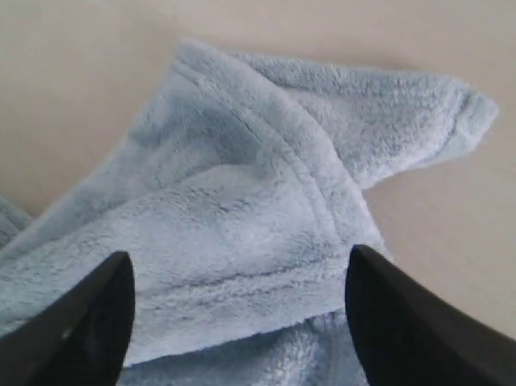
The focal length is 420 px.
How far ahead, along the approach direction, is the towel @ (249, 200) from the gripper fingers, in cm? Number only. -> 6.0
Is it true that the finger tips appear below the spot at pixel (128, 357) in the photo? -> no
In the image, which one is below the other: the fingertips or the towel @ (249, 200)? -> the fingertips
